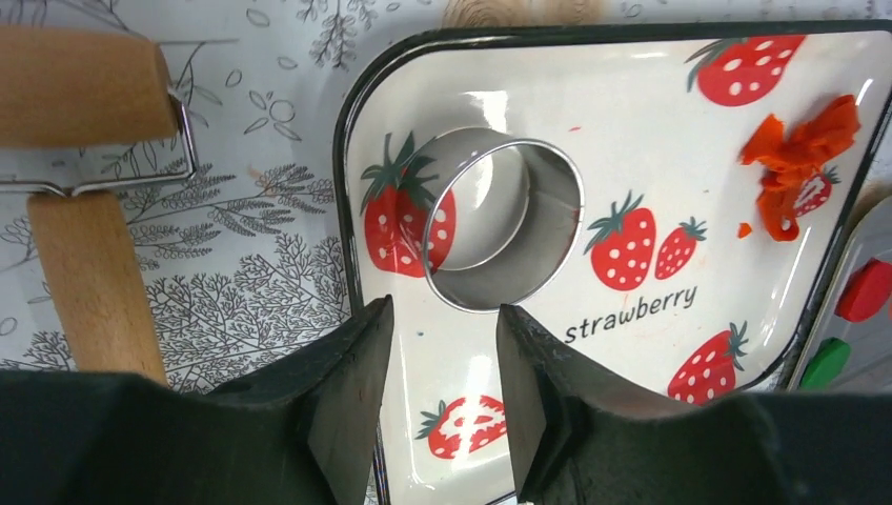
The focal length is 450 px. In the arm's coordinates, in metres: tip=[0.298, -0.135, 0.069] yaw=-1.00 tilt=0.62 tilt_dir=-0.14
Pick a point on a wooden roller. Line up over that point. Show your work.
Wooden roller: at (84, 97)
Where the gripper would land: (392, 256)
Error right in the image ≈ -0.084 m
Error up in the image ≈ 0.068 m
Image right, in the arm's axes = (cos(yaw), sin(yaw)) = (cos(-1.00), sin(-1.00)) = (0.540, -0.841)
Image up, in the arm's axes = (-sin(yaw), cos(yaw)) = (0.841, 0.540)
Move = error right × image right + error up × image up = -0.084 × (0.540, -0.841) + 0.068 × (0.841, 0.540) = (0.012, 0.107) m
New position = tip + move = (0.298, -0.135) + (0.012, 0.107) = (0.310, -0.028) m
Distance to move = √(0.012² + 0.107²) = 0.108 m
Lined up before the move (within 0.02 m)? 0.108 ≥ 0.02, so no
